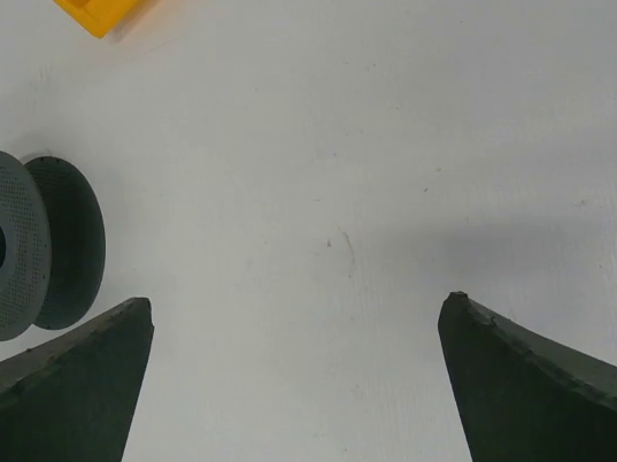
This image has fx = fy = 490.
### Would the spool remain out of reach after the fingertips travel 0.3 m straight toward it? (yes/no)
Yes.

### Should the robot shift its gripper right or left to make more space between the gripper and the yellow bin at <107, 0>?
Right.

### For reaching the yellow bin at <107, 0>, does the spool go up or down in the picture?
Up.

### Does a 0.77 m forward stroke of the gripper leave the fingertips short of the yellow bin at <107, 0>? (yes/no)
No.

